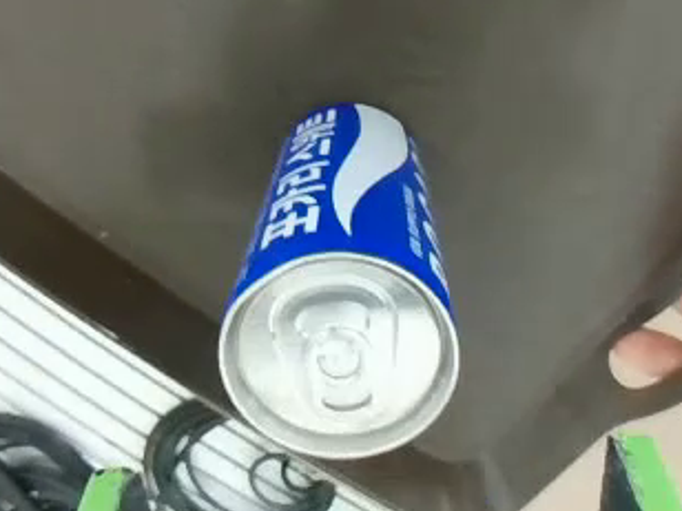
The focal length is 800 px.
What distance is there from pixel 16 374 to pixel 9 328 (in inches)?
1.98

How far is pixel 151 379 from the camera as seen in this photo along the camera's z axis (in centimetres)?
72.2

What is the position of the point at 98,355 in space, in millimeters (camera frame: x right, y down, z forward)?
(-223, 90, 715)

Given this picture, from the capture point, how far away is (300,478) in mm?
743

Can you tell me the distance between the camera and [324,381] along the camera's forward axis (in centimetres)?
18.5

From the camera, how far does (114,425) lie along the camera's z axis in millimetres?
746

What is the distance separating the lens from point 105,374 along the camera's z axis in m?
0.72

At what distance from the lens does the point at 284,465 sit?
730 mm

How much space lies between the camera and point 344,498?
0.76 m

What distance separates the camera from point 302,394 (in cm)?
18.6

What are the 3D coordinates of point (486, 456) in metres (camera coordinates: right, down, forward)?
(0.070, 0.099, 0.384)

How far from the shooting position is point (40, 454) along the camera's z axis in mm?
748

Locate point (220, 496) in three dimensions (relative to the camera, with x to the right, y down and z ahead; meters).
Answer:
(-0.122, 0.237, 0.770)
